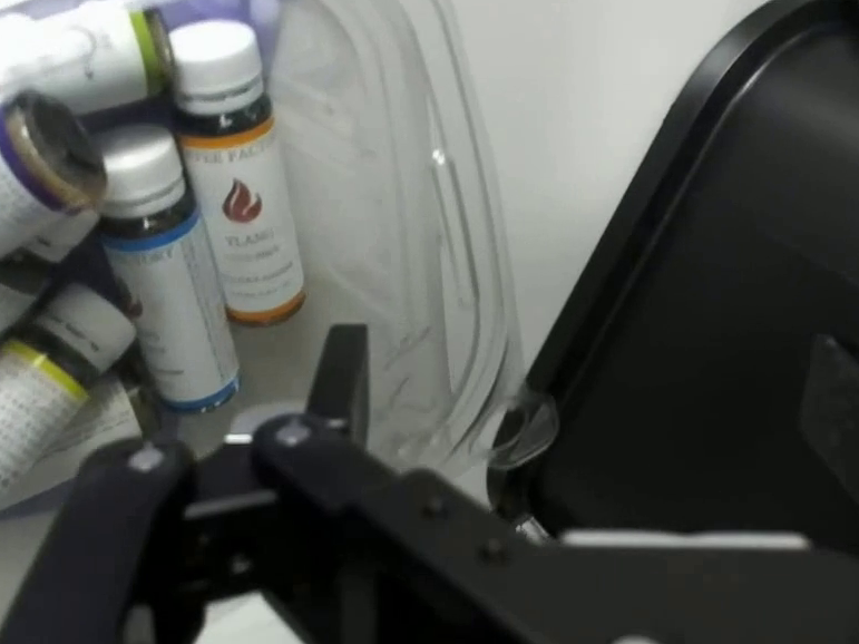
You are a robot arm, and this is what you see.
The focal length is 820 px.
If someone looks at a mirrored copy of this photo, which side, left or right, should they search for the lid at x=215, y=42?
1) left
2) right
2
Where would you grab the lid, its right or left side, to pull it in toward the middle of the image?
1) right
2) left
1
